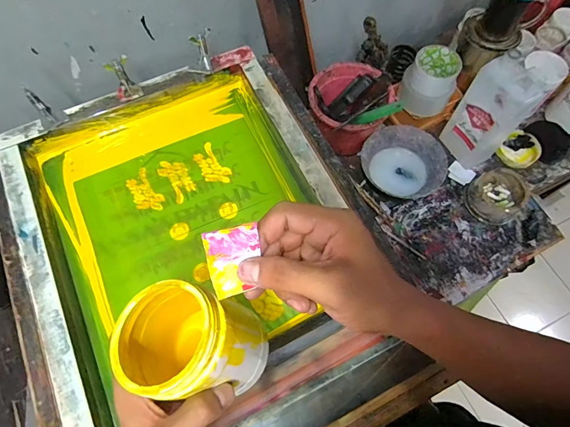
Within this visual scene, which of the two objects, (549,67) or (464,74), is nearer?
(549,67)

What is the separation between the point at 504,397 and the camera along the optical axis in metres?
0.306

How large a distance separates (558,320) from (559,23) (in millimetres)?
1238

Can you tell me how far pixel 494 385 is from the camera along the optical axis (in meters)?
0.303

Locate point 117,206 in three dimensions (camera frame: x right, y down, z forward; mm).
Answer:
(-248, -10, 527)

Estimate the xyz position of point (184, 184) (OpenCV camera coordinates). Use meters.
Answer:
(-0.154, -0.043, 0.542)

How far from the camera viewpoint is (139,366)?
0.882ft

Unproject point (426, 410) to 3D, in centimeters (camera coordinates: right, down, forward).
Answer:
(16.4, 23.1, 40.4)

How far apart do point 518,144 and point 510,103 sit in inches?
8.16

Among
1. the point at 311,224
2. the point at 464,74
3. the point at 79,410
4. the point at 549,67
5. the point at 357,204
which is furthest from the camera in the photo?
the point at 464,74

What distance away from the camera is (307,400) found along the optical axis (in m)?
0.433

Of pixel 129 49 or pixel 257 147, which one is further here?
pixel 129 49

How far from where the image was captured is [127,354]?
26.2cm

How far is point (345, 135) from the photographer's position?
679 millimetres

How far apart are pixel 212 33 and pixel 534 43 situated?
0.650 meters

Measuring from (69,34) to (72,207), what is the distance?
0.290m

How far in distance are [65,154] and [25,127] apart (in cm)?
6.1

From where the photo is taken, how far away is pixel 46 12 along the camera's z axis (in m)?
0.557

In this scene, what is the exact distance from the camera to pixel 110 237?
508 mm

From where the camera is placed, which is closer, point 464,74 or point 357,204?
point 357,204

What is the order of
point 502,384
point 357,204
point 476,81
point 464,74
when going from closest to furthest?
1. point 502,384
2. point 357,204
3. point 476,81
4. point 464,74

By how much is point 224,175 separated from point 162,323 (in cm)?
27.1

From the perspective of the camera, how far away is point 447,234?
66.7 centimetres
